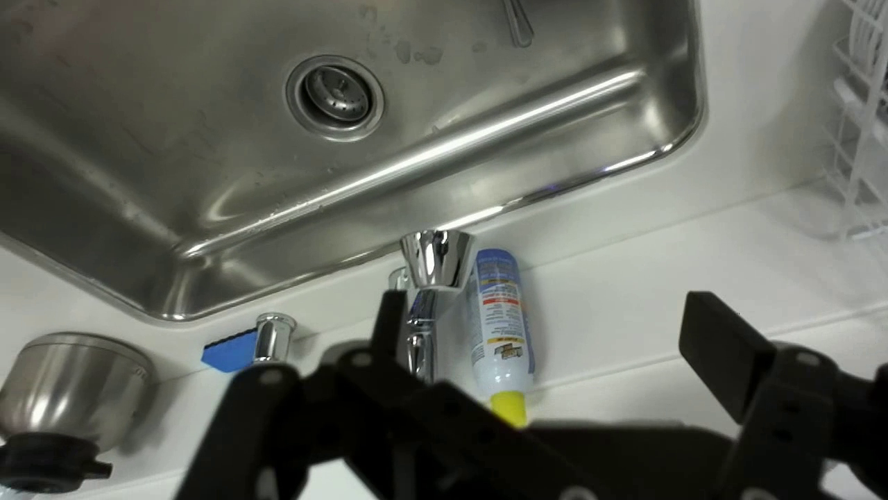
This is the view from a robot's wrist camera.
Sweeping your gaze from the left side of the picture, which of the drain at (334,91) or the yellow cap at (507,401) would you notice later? the yellow cap
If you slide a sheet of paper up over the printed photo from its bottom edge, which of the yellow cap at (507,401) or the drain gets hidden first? the yellow cap
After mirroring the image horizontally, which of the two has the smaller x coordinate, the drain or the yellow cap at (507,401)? the yellow cap
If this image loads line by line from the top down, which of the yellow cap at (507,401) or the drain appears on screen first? the drain
